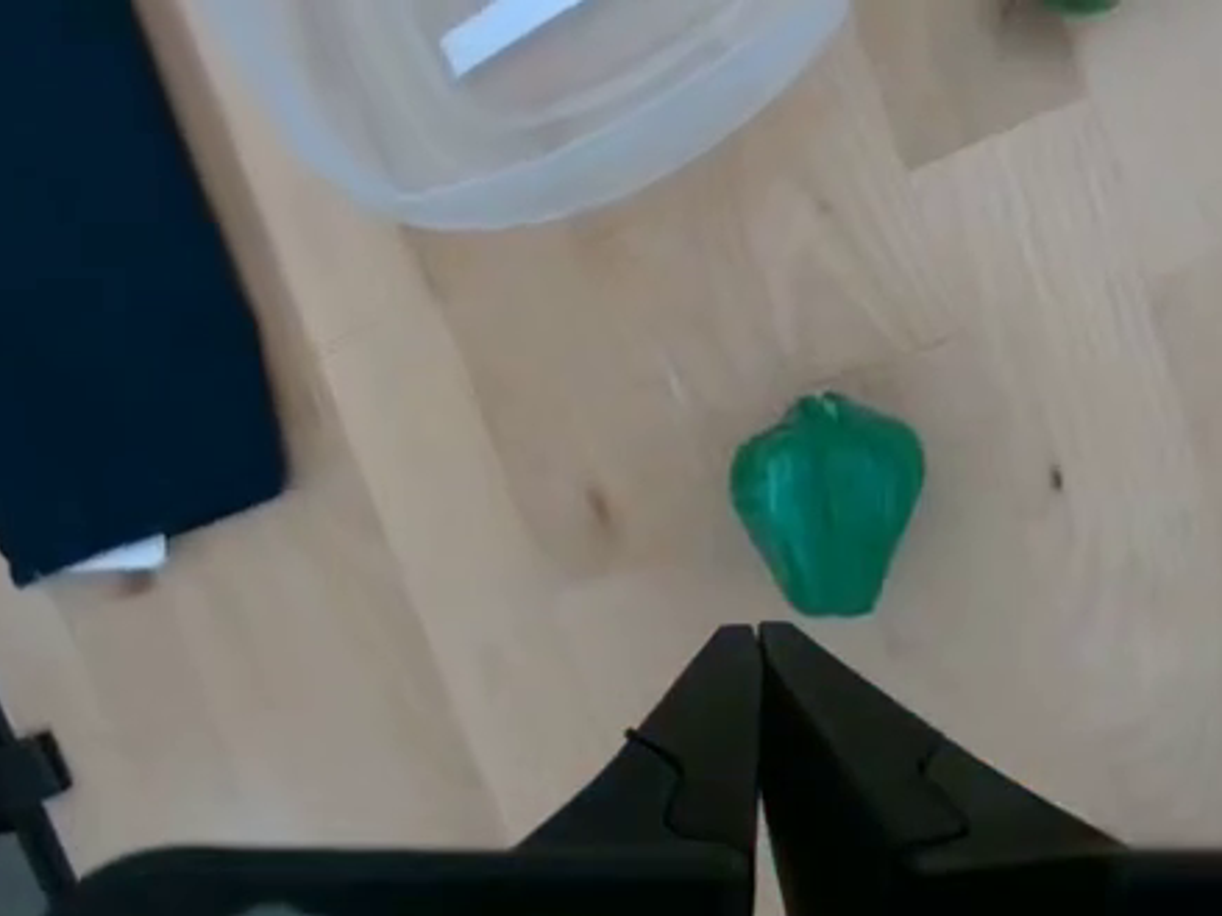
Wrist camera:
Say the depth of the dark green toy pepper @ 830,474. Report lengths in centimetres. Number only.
22.1
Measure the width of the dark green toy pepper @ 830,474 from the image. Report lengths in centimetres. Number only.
4.5
